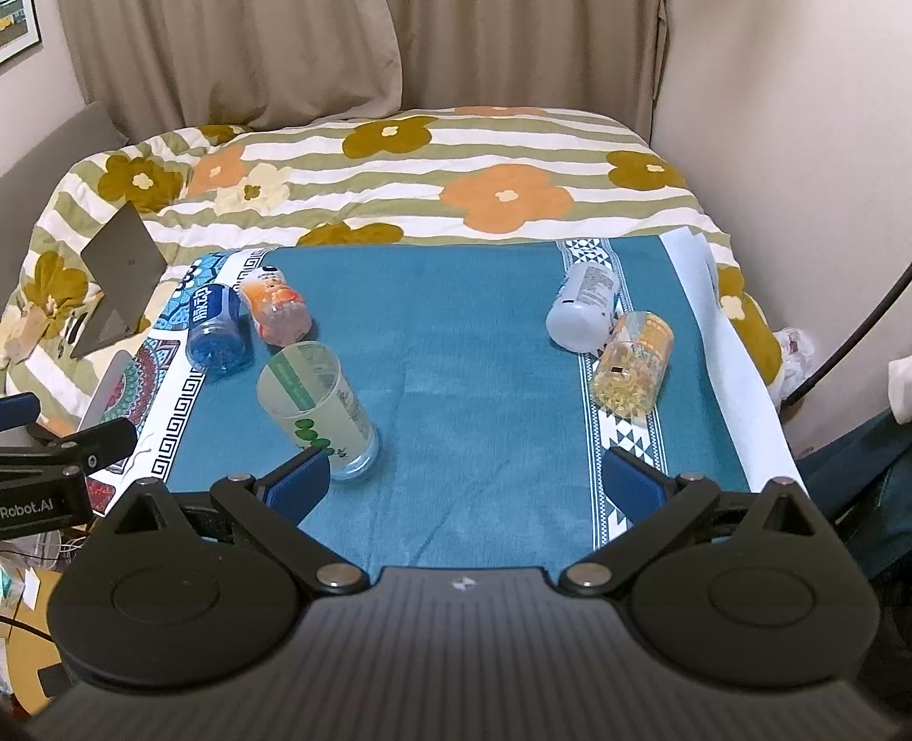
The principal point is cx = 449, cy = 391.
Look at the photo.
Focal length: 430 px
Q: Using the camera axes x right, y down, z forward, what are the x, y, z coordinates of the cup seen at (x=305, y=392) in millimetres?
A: (-123, 33, 322)
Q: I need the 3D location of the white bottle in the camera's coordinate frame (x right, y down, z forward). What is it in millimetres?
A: (107, -29, 369)
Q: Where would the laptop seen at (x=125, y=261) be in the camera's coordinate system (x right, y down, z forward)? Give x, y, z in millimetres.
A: (-729, -194, 695)
